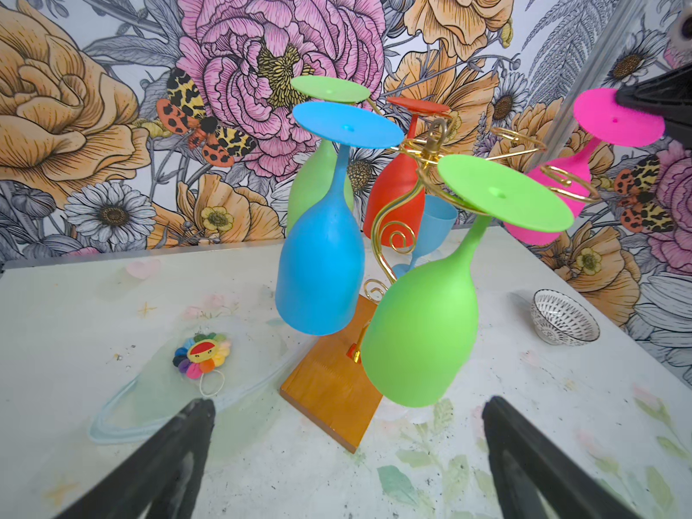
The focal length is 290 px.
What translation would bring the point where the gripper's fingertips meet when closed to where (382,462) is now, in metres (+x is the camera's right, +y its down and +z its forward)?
(0.045, 0.186, 0.272)

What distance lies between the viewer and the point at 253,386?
407mm

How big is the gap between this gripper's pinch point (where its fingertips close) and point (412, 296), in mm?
122

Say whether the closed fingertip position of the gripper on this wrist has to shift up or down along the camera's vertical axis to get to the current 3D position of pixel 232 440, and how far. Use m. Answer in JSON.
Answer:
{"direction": "down", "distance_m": 0.154}

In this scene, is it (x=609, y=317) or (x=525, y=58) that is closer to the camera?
(x=525, y=58)

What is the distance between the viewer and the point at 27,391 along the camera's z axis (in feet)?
1.17

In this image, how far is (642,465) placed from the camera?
0.42m

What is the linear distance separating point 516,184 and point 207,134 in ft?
1.61

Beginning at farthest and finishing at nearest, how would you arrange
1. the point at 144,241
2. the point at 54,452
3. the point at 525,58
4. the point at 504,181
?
the point at 525,58, the point at 144,241, the point at 54,452, the point at 504,181

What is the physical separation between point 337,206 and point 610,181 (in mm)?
796

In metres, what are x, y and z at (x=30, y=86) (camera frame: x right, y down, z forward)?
(-0.419, -0.215, 0.384)

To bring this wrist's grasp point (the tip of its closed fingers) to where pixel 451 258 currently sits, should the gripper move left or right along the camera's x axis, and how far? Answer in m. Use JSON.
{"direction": "right", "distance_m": 0.071}

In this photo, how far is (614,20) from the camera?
62.4 centimetres

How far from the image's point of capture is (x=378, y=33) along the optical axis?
0.49 metres

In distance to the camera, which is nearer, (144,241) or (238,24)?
(238,24)

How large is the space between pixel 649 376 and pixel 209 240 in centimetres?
89.5

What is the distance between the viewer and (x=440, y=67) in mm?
563

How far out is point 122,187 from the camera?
49.9 cm

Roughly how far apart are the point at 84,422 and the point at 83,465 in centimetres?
4.6

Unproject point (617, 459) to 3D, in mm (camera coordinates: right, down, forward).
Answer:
(389, 267, 425)

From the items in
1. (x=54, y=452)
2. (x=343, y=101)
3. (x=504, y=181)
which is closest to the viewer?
(x=504, y=181)

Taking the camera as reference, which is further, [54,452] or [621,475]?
[621,475]

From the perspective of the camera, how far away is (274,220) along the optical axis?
0.64 m

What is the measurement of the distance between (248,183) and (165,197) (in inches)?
5.75

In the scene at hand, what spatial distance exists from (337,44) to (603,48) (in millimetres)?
642

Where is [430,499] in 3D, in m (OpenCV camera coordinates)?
(0.099, 0.263, 0.350)

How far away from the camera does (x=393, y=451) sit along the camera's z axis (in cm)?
38.0
